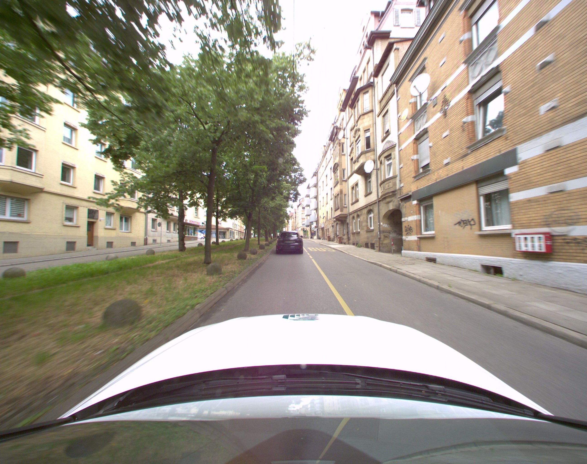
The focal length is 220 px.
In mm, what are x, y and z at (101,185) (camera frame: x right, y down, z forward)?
(-19171, -4323, 21464)

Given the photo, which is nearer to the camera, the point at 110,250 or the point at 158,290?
the point at 158,290

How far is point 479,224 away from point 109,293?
449 inches

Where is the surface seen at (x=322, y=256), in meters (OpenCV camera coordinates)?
(1.58, 1.62, 13.94)

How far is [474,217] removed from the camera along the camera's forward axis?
26.6 ft

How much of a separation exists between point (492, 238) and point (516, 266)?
1.27 meters

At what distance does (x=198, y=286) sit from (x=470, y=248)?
951cm

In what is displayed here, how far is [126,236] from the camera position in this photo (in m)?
24.3

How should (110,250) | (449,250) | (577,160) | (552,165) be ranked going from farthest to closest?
(110,250) → (449,250) → (552,165) → (577,160)

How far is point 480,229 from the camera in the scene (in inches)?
313

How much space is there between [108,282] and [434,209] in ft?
41.4

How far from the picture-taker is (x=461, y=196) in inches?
344

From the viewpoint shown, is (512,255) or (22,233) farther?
(22,233)

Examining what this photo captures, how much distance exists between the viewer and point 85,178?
770 inches

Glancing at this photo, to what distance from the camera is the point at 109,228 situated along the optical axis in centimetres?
2231

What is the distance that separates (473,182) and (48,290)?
43.7 ft

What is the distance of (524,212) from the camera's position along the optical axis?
6236 millimetres

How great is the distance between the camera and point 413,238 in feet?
39.7

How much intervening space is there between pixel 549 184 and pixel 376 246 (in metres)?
11.9

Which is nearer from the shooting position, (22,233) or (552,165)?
(552,165)

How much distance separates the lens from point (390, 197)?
1458cm

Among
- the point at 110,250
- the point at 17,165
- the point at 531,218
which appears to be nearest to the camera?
the point at 531,218

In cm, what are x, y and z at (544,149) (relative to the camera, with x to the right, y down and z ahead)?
(640, -208, 570)
